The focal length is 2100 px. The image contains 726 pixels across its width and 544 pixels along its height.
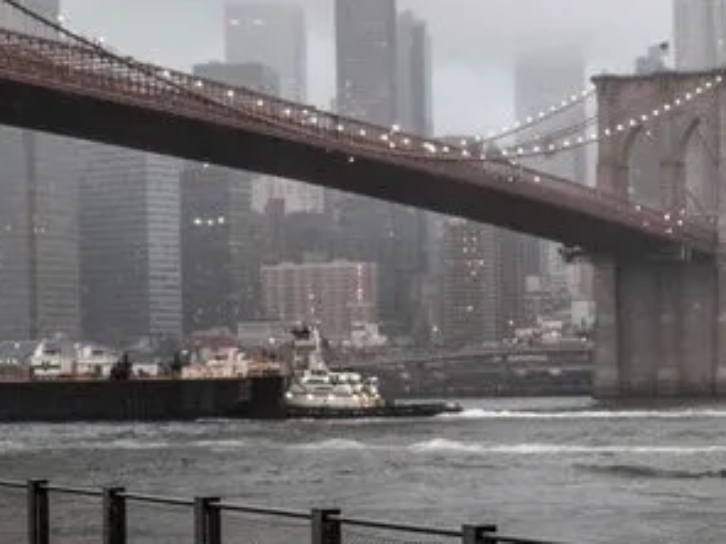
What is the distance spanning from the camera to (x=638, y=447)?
234ft

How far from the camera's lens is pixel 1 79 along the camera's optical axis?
7408cm

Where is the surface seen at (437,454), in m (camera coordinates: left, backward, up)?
(-2.51, -70.64, -6.16)

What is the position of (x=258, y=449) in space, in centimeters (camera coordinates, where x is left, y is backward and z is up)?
(378, -7656, -647)

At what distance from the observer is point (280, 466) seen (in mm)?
63844

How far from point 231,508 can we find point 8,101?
65661 mm

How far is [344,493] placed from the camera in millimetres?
49415

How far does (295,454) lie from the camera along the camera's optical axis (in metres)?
72.6

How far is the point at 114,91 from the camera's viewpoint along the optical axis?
77709 millimetres

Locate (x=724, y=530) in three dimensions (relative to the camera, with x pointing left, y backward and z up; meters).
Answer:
(-6.56, -37.62, -4.69)

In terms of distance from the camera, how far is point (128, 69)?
80.8m

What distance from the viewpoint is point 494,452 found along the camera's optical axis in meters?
71.2

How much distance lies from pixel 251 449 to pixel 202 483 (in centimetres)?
2158

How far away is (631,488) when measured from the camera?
166 ft
